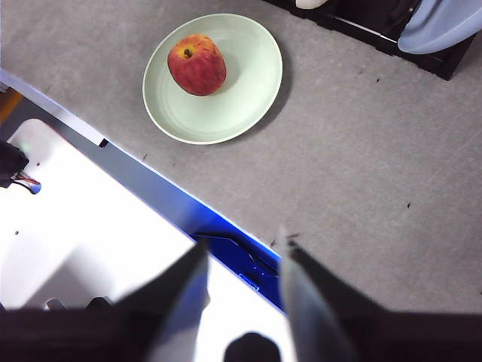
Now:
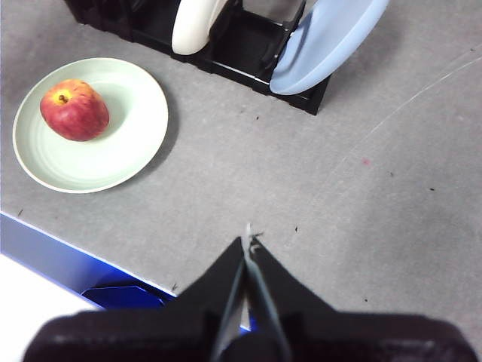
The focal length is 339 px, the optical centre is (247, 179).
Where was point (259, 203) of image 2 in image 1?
[369, 172]
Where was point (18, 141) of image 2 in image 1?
[146, 91]
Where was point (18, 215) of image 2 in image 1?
[143, 159]
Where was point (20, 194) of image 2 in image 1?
[146, 140]
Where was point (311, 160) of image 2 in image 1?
[436, 131]
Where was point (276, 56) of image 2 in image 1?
[411, 9]
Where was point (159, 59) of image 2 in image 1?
[278, 15]
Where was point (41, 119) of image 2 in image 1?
[167, 72]
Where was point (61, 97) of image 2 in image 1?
[186, 51]
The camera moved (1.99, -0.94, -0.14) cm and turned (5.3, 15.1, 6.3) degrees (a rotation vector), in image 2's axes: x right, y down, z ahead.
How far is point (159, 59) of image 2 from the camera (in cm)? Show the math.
In image 1: (278, 15)
Lens distortion: small
With the camera's turn undone = (278, 15) rotated by (-5.3, -15.1, -6.3) degrees = (172, 52)
Disparity in x = 172 − 159 = 13 px
Pixels from centre = 172 − 247 = -75 px
Depth = (focal length × move right − pixels from centre × move ahead) / disparity = (339 × 1.99 − (-75) × (-0.14)) / 13 = (674.61 − 10.5) / 13 = 664.11 / 13 = 51.1 cm
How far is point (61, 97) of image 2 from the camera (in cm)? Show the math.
In image 1: (186, 51)
Lens distortion: small
With the camera's turn undone = (186, 51) rotated by (-5.3, -15.1, -6.3) degrees = (77, 89)
Disparity in x = 77 − 61 = 16 px
Pixels from centre = 77 − 247 = -170 px
Depth = (focal length × move right − pixels from centre × move ahead) / disparity = (339 × 1.99 − (-170) × (-0.14)) / 16 = (674.61 − 23.8) / 16 = 650.81 / 16 = 40.7 cm
